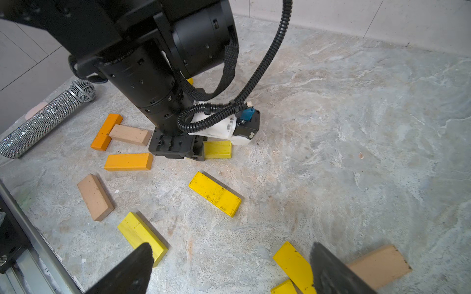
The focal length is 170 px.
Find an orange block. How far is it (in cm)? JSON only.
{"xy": [100, 143], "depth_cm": 36.5}
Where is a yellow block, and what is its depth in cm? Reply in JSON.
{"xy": [138, 234], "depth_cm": 26.6}
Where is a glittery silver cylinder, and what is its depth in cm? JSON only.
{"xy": [38, 126], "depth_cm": 38.8}
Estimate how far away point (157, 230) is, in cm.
27.9
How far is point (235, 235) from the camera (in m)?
0.26
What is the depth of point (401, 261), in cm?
20.5
